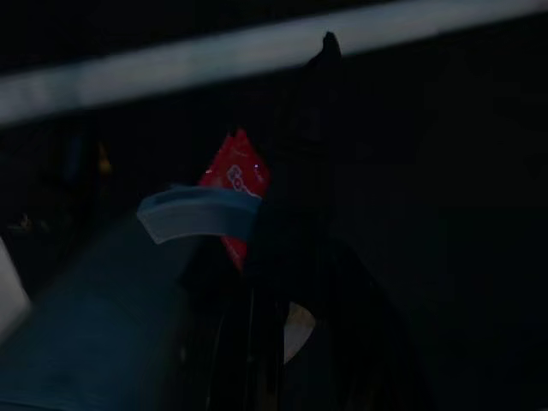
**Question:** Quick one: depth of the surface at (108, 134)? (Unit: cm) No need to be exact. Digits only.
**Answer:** 48

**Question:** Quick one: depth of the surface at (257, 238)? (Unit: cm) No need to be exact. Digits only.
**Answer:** 10

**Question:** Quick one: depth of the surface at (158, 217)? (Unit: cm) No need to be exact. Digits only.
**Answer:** 12

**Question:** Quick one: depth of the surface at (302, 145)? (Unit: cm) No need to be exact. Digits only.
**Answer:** 12

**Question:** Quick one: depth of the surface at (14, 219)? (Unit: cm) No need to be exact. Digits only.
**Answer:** 48

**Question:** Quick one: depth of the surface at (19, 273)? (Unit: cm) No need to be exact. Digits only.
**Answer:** 49

